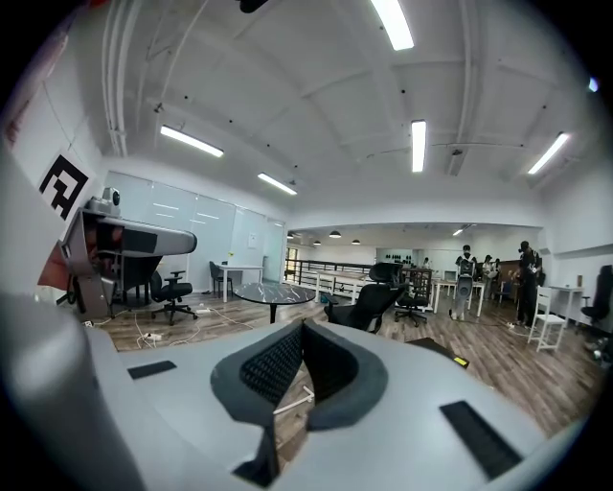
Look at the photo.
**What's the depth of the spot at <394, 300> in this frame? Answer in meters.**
1.20 m

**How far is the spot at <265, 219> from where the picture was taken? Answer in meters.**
4.50 m

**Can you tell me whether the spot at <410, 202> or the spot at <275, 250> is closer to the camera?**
the spot at <410, 202>

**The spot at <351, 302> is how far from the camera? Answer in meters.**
3.42 m

